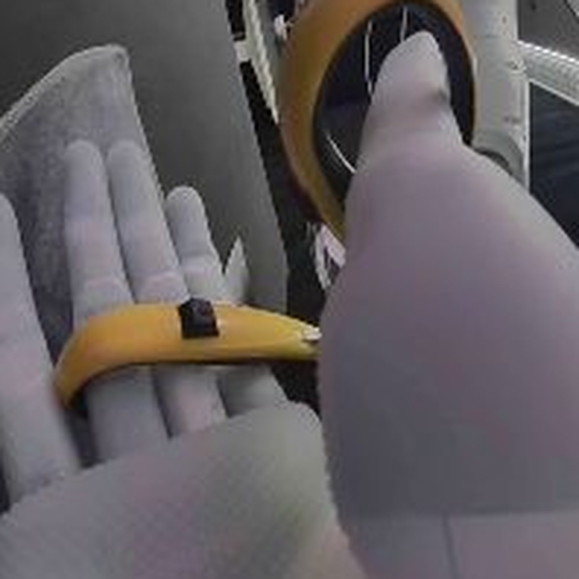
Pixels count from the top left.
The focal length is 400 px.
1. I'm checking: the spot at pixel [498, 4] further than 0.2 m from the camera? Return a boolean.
true
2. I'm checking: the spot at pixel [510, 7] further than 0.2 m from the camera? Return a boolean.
true
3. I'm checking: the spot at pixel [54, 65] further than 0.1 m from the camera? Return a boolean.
true
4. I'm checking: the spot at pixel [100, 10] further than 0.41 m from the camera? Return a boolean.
false
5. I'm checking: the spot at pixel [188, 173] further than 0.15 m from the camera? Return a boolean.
true
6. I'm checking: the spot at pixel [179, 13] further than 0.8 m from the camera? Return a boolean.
false
